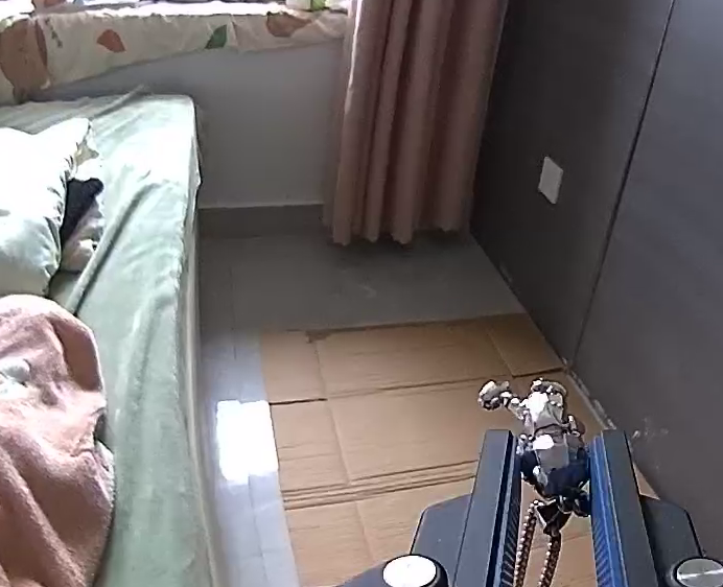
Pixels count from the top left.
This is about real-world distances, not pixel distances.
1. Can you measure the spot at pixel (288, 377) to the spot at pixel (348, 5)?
About 0.95 meters
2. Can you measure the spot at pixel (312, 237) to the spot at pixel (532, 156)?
About 0.69 meters
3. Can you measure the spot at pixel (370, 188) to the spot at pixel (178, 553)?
About 1.30 meters
